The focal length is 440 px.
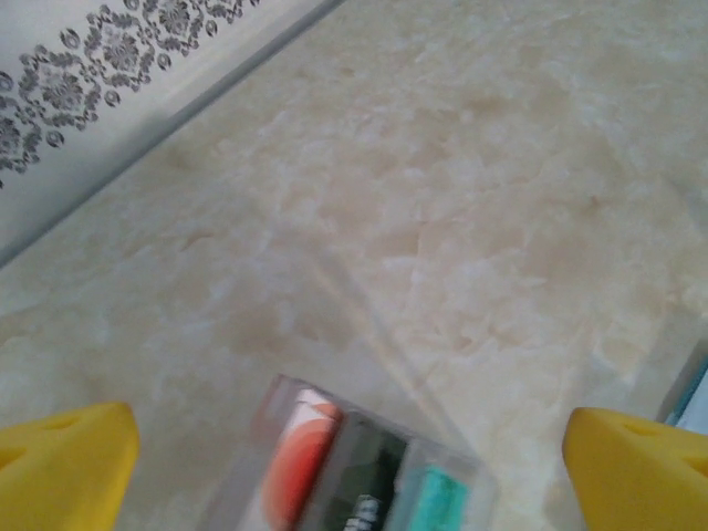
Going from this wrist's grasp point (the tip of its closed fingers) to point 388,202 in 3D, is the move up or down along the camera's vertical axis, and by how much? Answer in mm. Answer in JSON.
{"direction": "up", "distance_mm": 87}

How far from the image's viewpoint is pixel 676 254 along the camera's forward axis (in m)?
0.30

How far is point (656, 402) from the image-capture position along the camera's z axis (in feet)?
0.84

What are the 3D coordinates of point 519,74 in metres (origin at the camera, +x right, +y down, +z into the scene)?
(0.162, -0.182, 0.404)

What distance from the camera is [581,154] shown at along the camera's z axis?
0.35 m

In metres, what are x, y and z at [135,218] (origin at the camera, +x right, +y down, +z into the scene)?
(-0.180, -0.043, 0.369)

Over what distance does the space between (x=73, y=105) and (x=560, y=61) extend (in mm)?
439

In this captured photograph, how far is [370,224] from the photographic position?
339mm

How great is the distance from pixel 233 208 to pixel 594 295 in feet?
0.91

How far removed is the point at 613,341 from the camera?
275 mm

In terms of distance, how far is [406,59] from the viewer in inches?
17.00

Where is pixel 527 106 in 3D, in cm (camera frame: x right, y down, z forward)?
(16.0, -14.4, 38.3)

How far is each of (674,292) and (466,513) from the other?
0.20 metres

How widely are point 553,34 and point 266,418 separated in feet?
1.47

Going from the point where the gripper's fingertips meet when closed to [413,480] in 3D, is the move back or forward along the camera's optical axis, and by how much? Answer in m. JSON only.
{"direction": "forward", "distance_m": 0.109}

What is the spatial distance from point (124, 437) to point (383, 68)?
420mm

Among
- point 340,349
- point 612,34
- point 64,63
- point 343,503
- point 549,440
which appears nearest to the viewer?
point 343,503

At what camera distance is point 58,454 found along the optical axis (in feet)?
0.23

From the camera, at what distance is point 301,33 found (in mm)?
480

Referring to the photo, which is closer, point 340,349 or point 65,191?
point 340,349

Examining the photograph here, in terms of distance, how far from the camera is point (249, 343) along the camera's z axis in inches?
11.87

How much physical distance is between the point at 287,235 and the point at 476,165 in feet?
0.54

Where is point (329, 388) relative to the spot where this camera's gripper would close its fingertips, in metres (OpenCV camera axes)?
(-0.012, 0.043, 0.186)

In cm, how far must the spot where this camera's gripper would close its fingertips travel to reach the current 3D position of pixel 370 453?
12.9

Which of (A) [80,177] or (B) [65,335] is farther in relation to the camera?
(A) [80,177]

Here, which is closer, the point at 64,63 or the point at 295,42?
the point at 64,63

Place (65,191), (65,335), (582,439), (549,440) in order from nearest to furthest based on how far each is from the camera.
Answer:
1. (582,439)
2. (549,440)
3. (65,335)
4. (65,191)
